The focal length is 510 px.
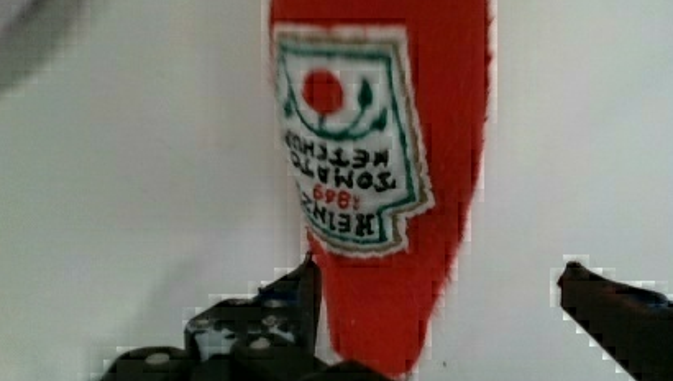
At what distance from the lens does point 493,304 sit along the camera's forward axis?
204 millimetres

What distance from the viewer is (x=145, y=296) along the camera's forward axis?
8.00 inches

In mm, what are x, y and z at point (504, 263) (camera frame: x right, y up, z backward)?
(68, -29, -205)

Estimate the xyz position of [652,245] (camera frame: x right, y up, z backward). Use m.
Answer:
(0.127, -0.022, -0.203)

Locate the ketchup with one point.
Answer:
(379,156)

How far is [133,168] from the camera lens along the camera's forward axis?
20.5cm

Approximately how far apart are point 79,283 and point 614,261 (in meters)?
0.214

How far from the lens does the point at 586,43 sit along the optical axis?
0.695 feet

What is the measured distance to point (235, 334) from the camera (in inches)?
4.32

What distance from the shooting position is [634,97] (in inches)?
8.21

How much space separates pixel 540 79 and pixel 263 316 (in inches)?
6.22

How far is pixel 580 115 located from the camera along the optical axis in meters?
0.209

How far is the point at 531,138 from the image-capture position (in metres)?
0.209

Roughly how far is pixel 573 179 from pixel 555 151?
0.013 meters

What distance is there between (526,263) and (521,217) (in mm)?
19
